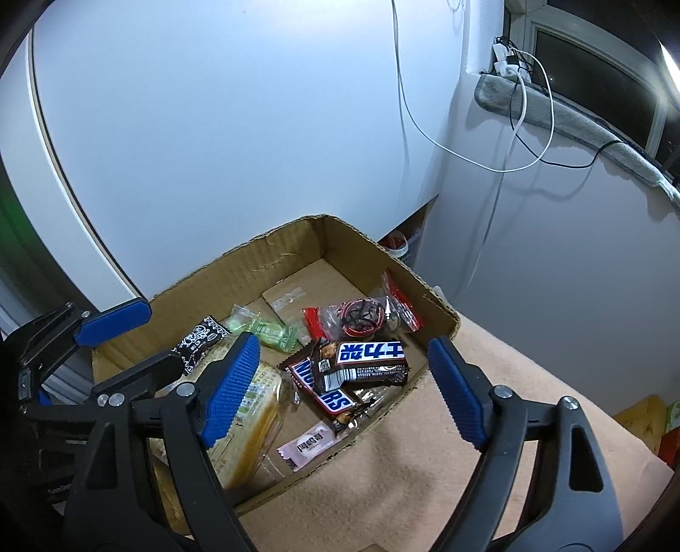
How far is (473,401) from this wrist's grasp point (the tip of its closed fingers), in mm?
74

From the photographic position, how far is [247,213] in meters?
0.251

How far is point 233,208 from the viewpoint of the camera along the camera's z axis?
23.5cm

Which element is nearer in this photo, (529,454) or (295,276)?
(529,454)

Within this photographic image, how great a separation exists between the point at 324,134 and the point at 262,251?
148mm

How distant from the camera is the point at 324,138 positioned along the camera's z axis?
0.268 m

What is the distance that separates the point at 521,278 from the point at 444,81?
19.18 inches

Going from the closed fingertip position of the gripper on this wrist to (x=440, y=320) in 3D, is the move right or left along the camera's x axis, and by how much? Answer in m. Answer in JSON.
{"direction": "right", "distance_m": 0.069}

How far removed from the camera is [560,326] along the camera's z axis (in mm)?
500

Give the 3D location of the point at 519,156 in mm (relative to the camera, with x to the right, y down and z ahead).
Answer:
(361, -228, 408)

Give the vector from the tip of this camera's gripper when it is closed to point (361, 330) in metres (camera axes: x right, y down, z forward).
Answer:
(0.013, 0.009, 0.062)

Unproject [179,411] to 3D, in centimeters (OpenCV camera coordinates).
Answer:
(-4.9, 4.3, 5.9)

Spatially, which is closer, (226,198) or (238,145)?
(238,145)

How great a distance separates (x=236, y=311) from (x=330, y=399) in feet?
0.403

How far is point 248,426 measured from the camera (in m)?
0.139

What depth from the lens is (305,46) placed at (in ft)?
0.586

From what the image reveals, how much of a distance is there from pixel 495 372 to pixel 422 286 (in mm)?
111

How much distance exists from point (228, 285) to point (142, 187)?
11.6cm

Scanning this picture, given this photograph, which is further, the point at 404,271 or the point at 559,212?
the point at 559,212

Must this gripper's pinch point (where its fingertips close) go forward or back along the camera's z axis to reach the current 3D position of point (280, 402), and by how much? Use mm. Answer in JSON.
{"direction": "forward", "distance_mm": 35}

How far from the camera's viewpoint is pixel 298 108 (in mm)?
220

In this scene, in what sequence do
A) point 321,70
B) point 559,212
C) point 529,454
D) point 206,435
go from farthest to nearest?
point 559,212, point 321,70, point 529,454, point 206,435

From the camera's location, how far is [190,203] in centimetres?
19.6

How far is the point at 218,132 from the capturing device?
0.179 metres

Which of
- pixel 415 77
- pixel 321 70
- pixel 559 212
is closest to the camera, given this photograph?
pixel 321 70

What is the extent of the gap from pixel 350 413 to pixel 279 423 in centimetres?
5.4

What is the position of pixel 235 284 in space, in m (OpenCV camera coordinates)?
(-0.097, 0.015, 0.226)
